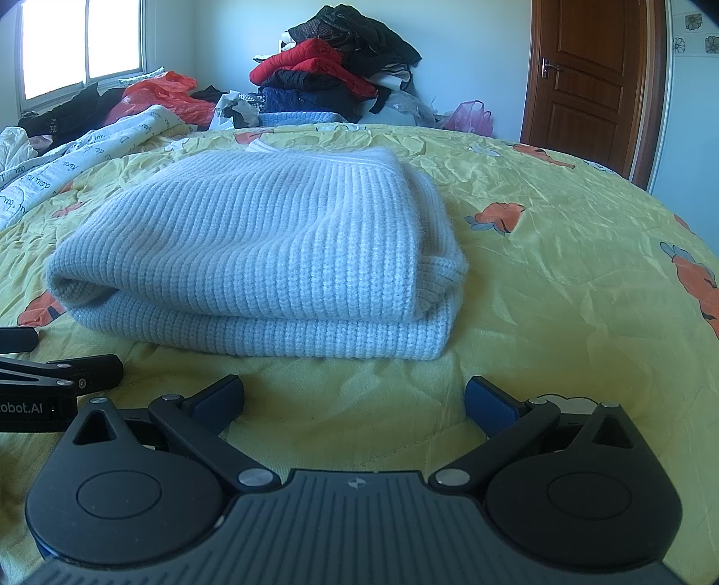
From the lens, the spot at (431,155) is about 478 millimetres away.
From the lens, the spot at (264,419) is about 130 millimetres away.
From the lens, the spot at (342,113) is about 1550 millimetres away.
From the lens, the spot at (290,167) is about 202 millimetres away.
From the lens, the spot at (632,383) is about 136 millimetres away.
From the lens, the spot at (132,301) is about 152 millimetres away.
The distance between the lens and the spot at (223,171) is 199 millimetres.
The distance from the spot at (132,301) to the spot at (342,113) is 1707 millimetres.
